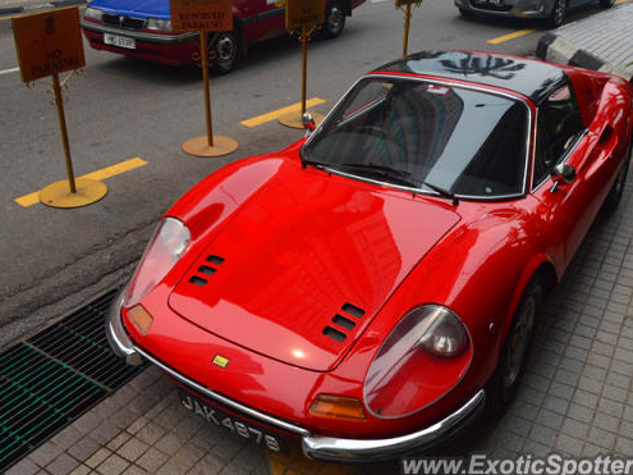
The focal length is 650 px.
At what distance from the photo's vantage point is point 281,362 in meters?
2.63

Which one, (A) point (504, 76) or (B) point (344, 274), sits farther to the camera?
(A) point (504, 76)

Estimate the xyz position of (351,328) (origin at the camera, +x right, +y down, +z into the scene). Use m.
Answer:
(0.14, 0.38, 2.72)

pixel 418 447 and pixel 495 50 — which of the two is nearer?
pixel 418 447

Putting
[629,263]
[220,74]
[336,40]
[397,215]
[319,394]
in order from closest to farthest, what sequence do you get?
[319,394] → [397,215] → [629,263] → [220,74] → [336,40]

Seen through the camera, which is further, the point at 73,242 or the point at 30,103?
the point at 30,103

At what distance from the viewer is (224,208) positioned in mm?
3498

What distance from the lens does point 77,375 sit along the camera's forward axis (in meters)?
3.53

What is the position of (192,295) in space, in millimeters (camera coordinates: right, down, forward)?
(-575, 267, 2989)

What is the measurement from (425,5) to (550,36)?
4.71 metres

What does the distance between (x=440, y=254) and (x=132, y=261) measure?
7.91ft

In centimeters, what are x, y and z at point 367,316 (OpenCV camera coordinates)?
(22, 34, 276)

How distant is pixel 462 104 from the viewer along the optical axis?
12.3 feet

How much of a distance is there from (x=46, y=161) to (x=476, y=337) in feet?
15.5

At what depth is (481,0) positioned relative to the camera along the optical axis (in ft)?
39.7

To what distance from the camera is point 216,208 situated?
3.51m

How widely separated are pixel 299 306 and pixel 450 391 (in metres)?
0.72

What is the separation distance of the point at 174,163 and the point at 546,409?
4.07 m

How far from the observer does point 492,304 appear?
286 cm

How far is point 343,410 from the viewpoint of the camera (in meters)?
2.52

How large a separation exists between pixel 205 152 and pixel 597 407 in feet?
14.0

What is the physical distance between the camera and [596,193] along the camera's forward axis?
415 centimetres

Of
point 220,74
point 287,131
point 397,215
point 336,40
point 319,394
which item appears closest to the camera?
point 319,394
